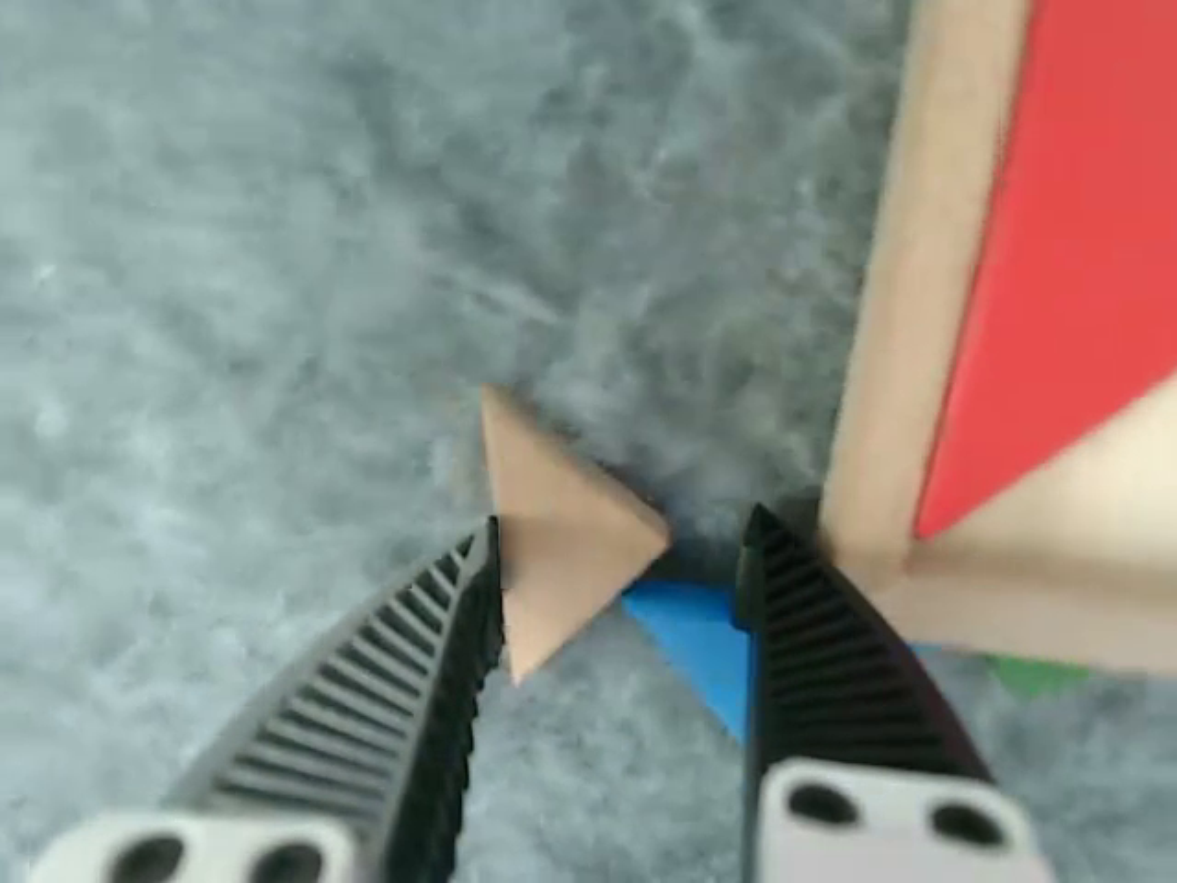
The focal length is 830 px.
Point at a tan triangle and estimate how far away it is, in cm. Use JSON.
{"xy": [561, 543], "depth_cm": 12.3}
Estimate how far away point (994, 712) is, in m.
0.141
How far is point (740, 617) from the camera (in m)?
0.112
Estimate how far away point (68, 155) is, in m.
0.113
